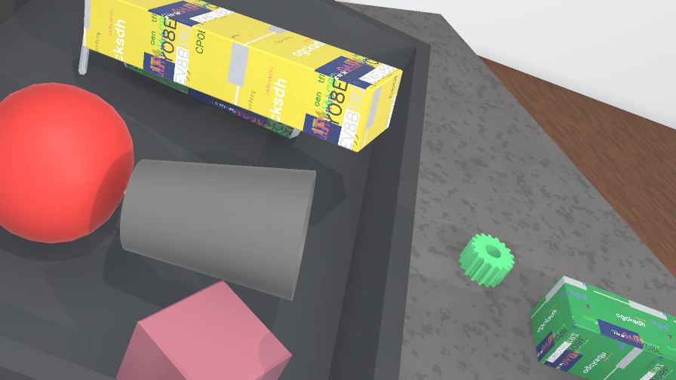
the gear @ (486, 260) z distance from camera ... 52.5 cm
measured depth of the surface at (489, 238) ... 54.5 cm
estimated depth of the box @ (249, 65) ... 43.0 cm
